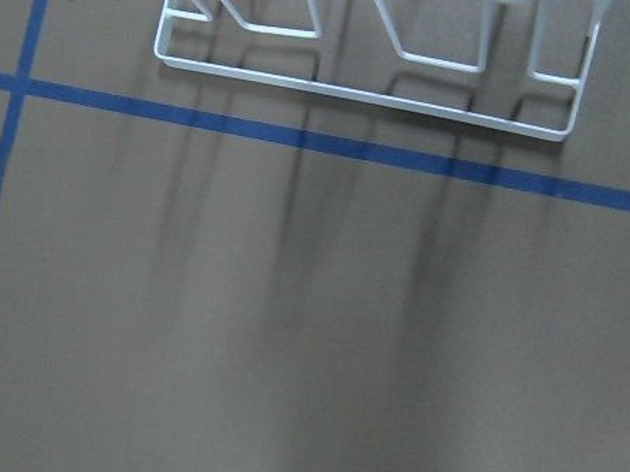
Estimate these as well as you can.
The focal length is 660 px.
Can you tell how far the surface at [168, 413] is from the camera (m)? I'd estimate 0.365 m.
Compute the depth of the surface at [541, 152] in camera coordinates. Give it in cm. Around 34.0 cm.
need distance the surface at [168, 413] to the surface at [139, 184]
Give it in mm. They're about 131 mm apart.
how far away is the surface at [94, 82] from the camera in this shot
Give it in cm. 38.8 cm, roughly.
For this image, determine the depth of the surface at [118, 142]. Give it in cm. About 38.2 cm from the camera.
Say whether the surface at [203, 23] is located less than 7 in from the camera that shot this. no
